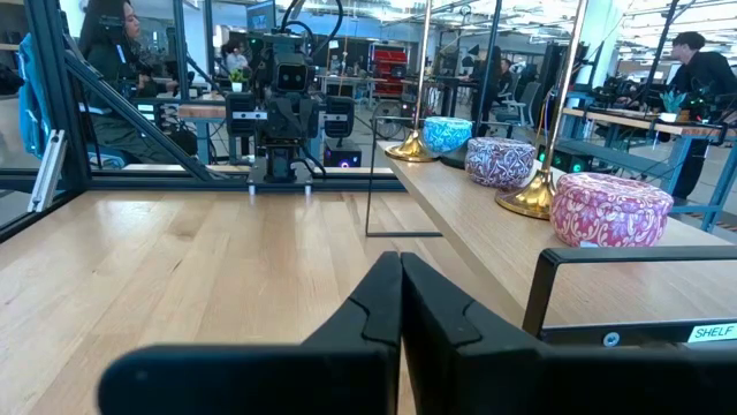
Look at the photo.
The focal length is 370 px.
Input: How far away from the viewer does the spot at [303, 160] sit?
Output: 757 millimeters
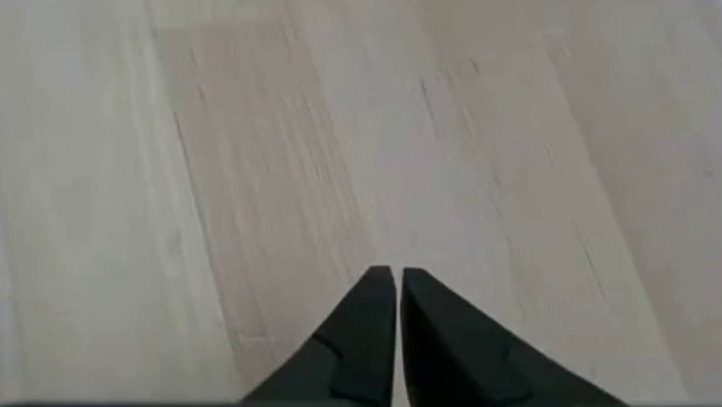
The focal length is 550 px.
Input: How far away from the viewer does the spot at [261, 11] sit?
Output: 178 millimeters
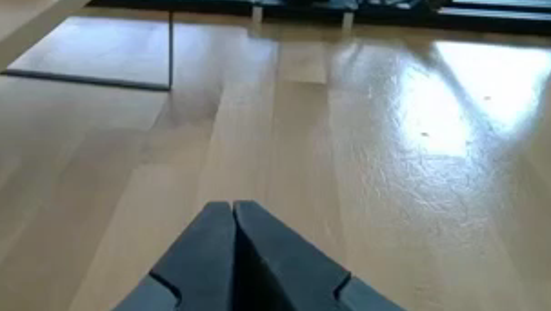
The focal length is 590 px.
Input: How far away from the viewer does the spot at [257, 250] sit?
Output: 84 millimeters
